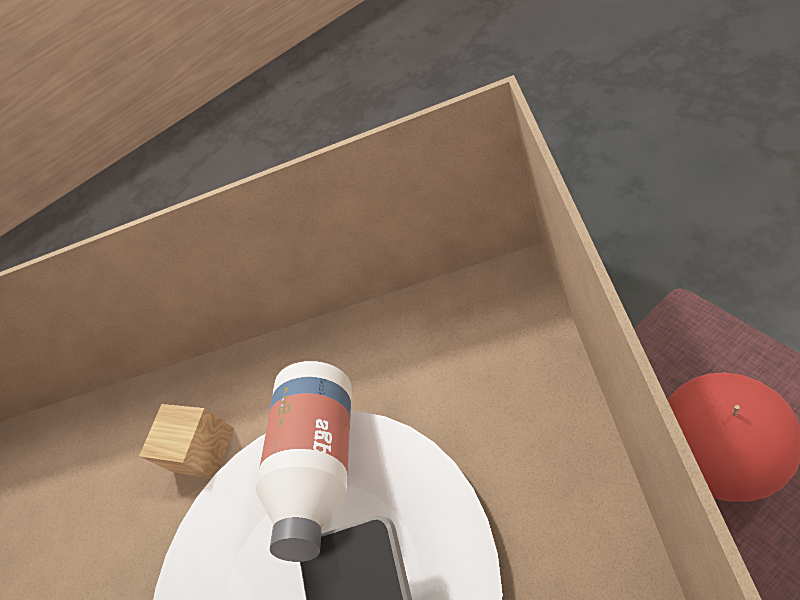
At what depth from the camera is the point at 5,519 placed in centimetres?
52.6

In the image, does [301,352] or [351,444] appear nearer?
[351,444]

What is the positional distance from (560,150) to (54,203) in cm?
66.9

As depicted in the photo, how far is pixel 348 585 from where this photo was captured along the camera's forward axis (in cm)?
34.8

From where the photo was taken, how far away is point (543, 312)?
1.521ft

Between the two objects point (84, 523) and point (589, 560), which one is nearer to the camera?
point (589, 560)

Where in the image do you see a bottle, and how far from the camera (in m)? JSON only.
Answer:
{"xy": [305, 456], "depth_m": 0.366}

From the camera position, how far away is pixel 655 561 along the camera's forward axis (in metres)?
0.350

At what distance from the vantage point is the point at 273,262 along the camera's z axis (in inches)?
18.45

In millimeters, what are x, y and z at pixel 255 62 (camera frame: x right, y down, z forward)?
(-199, -328, 808)

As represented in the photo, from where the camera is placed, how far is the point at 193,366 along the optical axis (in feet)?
1.811

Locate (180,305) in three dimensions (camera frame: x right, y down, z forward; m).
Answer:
(-0.185, 0.005, 0.494)

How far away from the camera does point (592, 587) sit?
353 millimetres

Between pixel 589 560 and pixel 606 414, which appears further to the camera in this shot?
pixel 606 414

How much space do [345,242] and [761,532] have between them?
335 millimetres

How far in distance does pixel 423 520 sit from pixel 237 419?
0.635 ft

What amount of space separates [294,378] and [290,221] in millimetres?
116

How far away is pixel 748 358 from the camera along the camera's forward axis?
0.398m
